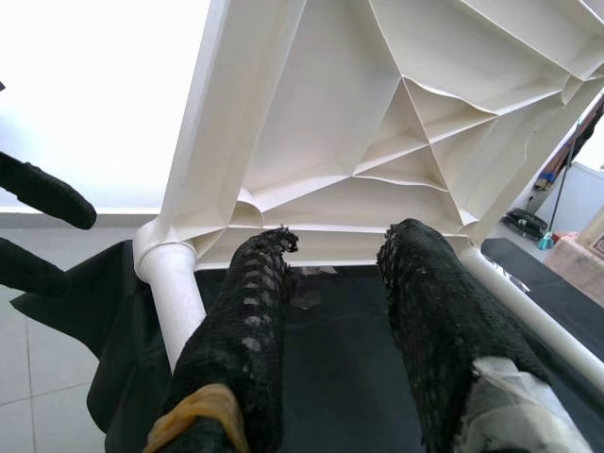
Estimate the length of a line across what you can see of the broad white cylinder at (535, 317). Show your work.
Real span ~ 3.3 cm
Edges: (527, 327), (543, 310)
Span in the image = sqrt((543 - 527)**2 + (327 - 310)**2) = 23 px
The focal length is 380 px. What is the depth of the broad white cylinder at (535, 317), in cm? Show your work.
Distance from the camera = focal length * real span / span in the image = 380 * 3.3 / 23 = 54.5 cm
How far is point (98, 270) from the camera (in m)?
0.359
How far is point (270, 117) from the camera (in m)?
0.276
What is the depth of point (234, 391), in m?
0.065
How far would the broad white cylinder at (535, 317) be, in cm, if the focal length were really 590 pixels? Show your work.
Distance from the camera = focal length * real span / span in the image = 590 * 3.3 / 23 = 84.7 cm
